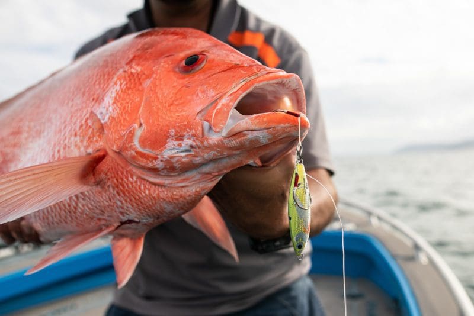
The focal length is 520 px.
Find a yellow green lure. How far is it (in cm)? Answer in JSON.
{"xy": [300, 205], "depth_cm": 54.2}
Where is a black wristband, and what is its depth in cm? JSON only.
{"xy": [270, 244], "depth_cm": 78.1}
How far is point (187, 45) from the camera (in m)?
0.657
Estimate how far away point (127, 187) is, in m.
0.647
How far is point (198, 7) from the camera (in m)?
1.035
